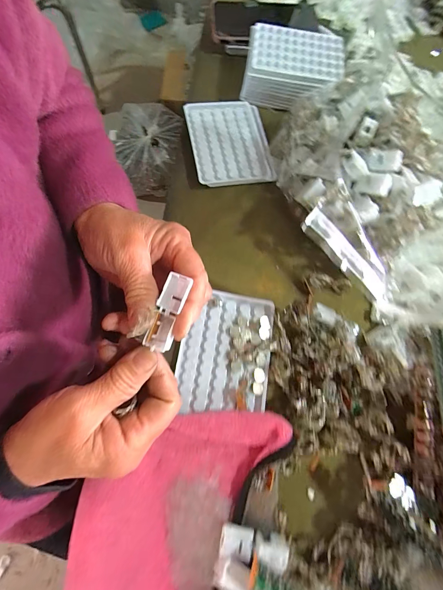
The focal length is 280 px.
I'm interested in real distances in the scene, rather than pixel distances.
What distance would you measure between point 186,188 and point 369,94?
238 millimetres

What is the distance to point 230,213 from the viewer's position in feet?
1.187

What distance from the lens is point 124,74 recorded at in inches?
52.81

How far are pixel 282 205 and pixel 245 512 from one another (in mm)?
327

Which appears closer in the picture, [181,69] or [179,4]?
[181,69]

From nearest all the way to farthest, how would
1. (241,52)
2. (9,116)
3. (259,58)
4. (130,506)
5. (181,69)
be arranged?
(9,116) → (130,506) → (259,58) → (241,52) → (181,69)

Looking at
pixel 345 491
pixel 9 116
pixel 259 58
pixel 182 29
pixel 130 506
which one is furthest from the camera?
pixel 182 29

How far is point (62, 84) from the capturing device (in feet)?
0.791

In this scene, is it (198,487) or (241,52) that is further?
(241,52)

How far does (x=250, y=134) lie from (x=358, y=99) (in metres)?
0.133

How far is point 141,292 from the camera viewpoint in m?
0.206

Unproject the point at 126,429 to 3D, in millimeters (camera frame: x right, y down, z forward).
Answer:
(-66, 88, 193)

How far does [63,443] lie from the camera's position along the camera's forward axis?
0.175 m

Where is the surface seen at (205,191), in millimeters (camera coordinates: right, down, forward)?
(-25, -140, 363)

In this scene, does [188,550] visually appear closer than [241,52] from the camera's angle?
Yes

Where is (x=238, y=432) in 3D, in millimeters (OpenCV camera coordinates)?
(12, 123, 279)

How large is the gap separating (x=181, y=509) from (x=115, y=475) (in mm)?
113

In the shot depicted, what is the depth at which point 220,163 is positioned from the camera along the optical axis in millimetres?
367

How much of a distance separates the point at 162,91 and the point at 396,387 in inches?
61.10

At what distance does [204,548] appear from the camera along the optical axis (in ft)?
0.863

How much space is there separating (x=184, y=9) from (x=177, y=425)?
2.296m

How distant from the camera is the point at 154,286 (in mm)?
212

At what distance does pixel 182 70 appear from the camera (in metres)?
1.177
